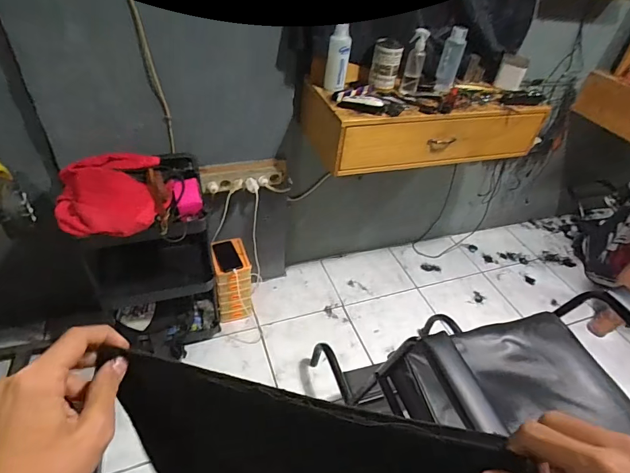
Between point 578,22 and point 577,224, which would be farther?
point 577,224

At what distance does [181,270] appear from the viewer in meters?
1.447

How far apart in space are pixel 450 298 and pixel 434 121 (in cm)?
98.1

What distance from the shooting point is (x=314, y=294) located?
70.12 inches

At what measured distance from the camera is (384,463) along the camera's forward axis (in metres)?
0.447

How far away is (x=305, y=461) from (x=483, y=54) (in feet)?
4.398

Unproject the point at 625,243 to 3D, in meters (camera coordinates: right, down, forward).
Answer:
(1.420, 0.033, 1.772)

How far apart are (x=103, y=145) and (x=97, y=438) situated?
3.558 ft

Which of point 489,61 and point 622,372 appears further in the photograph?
point 622,372

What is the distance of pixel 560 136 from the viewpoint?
1828 mm

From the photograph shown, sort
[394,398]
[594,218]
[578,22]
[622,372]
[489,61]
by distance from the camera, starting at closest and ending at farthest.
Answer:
1. [394,398]
2. [489,61]
3. [578,22]
4. [622,372]
5. [594,218]

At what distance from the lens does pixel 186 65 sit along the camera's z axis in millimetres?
1188

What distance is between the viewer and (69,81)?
1.018 m

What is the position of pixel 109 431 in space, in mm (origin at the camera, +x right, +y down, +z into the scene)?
(-131, 124, 247)

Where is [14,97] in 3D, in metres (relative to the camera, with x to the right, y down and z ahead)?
(-0.805, -0.372, 1.041)

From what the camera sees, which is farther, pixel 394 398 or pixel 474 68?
pixel 474 68

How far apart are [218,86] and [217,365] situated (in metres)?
1.000

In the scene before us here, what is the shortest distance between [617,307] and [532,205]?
141.8cm

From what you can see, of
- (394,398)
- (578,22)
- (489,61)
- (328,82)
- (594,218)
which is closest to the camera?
(394,398)

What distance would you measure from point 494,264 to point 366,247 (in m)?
0.669

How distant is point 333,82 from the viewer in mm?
1191

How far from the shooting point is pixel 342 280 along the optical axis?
184.8cm

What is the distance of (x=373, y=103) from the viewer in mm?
1126
